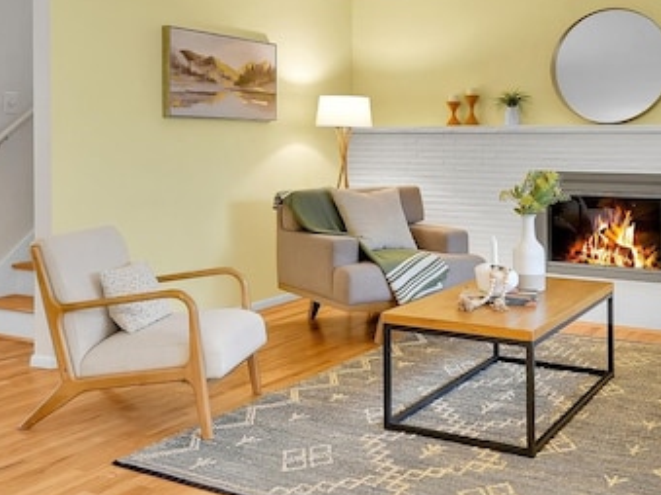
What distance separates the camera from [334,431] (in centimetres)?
344

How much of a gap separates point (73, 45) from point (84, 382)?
6.18 feet

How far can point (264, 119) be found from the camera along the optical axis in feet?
19.0

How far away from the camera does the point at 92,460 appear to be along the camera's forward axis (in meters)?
3.19

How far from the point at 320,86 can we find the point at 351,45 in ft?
1.83

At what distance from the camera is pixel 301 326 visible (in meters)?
5.39

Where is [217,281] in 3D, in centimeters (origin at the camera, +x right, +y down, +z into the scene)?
(-71, 21, 550)

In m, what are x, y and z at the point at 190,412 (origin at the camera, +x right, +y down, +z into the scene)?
(-0.59, 0.69, 3.72)

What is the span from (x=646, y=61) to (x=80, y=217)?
3.71 meters

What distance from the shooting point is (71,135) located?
4437 millimetres

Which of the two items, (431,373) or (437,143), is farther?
(437,143)

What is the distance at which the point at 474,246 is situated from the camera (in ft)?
20.6

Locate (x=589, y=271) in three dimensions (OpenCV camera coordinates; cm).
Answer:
(178, 16, 593)

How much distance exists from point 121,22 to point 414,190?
236 cm

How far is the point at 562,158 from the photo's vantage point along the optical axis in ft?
19.4

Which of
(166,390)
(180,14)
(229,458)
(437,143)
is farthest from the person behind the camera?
(437,143)

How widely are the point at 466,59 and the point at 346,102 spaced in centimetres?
104

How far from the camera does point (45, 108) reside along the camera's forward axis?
14.3 ft

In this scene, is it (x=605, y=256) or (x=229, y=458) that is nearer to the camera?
(x=229, y=458)

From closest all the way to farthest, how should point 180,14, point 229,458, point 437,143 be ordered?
point 229,458 < point 180,14 < point 437,143

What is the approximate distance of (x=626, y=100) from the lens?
572cm

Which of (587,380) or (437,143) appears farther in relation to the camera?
(437,143)

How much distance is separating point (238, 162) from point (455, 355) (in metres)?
1.99
